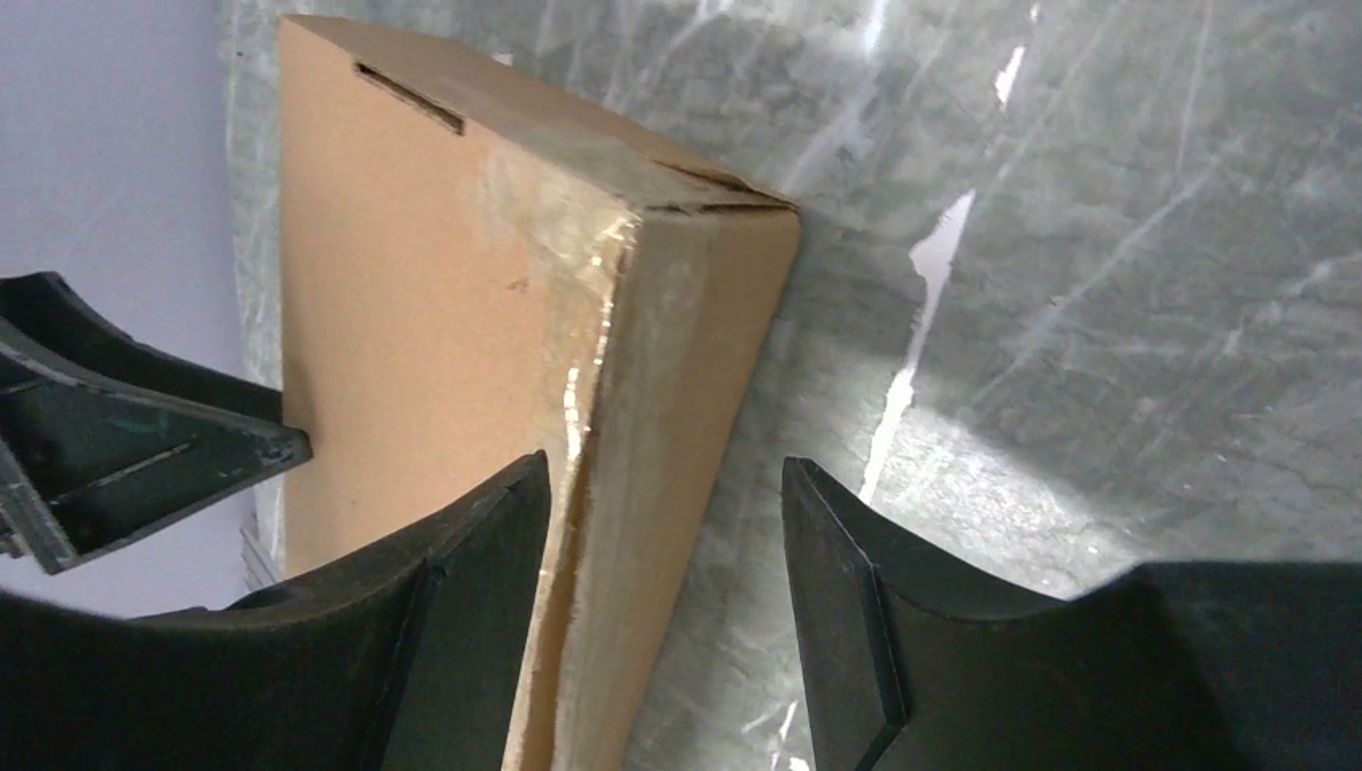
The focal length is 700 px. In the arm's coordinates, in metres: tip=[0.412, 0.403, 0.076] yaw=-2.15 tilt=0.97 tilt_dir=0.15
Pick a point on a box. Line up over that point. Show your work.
Box: pixel (537, 265)
Spot straight below the gripper: (818, 420)
Gap right in the image: about -0.033 m
Gap up in the image: about 0.042 m
Image right, in the arm's axes = (cos(yaw), sin(yaw)) = (cos(-2.15), sin(-2.15)) = (-0.547, -0.837)
Image up, in the arm's axes = (-sin(yaw), cos(yaw)) = (0.837, -0.547)
Move = gap right * image right + gap up * image up = -0.033 * (-0.547, -0.837) + 0.042 * (0.837, -0.547) = (0.053, 0.005) m
Goal = tip + move = (0.412, 0.403) + (0.053, 0.005) = (0.465, 0.408) m
Length of the move = sqrt(0.053^2 + 0.005^2) = 0.053 m
Lined up already (within 0.02 m)? 0.053 >= 0.02, so no
